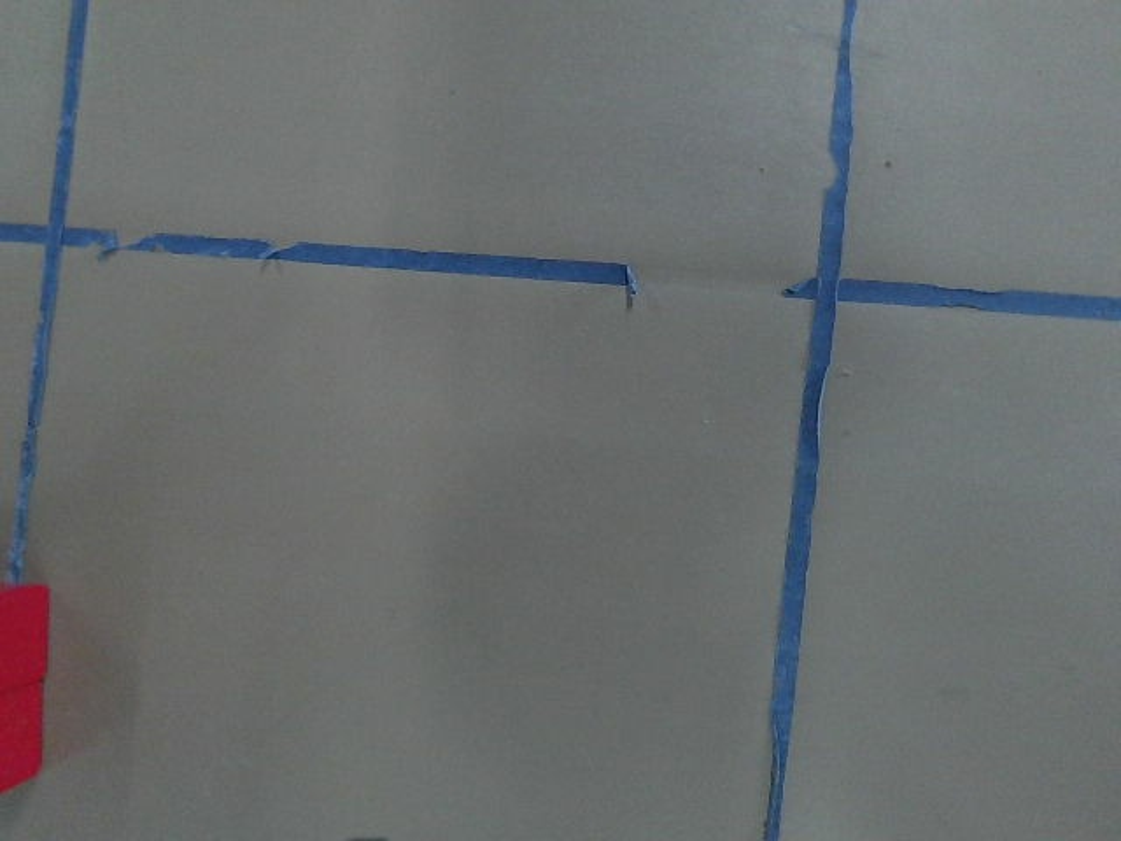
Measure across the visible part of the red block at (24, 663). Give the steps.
Real size ~ 9.9 cm
Opposite edges: (24, 586), (24, 780)
Apparent size = 780 - 586 = 194 px
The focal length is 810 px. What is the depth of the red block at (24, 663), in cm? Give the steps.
Distance = focal length * real size / apparent size = 810 * 9.9 / 194 = 41.3 cm
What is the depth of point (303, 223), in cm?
40.7
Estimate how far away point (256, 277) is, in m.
0.410
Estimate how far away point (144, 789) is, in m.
0.410
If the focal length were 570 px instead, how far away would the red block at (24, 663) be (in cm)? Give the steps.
Distance = focal length * real size / apparent size = 570 * 9.9 / 194 = 29.1 cm
